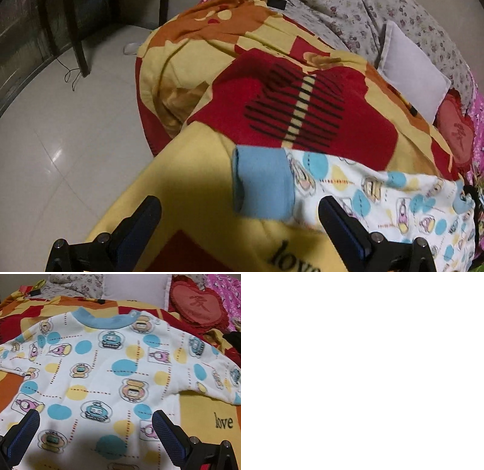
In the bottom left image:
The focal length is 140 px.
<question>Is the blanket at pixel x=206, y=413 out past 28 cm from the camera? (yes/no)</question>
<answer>no</answer>
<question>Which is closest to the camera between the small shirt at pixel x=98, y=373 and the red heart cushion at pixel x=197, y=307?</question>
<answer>the small shirt</answer>
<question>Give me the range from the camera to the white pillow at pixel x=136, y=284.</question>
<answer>approx. 58.7 cm</answer>
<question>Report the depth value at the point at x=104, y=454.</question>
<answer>approx. 13.5 cm</answer>
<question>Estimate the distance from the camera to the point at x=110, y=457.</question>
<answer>approx. 13.4 cm</answer>
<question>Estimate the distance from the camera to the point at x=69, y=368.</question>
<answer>approx. 20.7 cm</answer>
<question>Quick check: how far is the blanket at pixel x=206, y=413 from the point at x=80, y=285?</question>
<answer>approx. 84.0 cm</answer>
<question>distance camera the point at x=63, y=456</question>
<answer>approx. 12.0 cm</answer>
